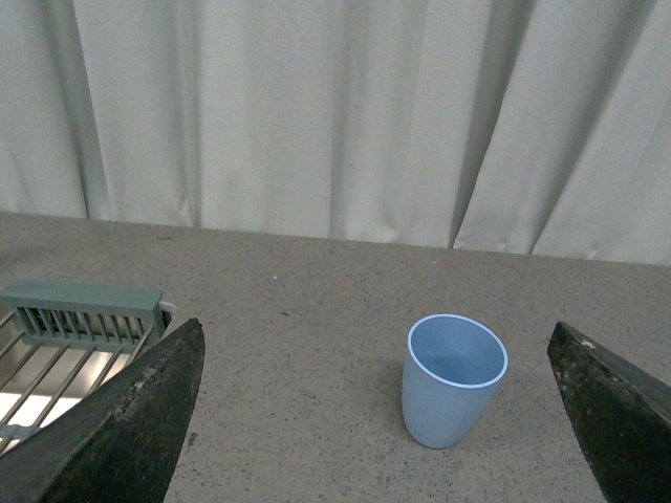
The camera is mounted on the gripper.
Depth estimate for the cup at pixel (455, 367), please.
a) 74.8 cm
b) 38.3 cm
b
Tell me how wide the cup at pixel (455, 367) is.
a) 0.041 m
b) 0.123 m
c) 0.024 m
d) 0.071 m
d
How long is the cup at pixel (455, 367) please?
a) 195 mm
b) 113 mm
b
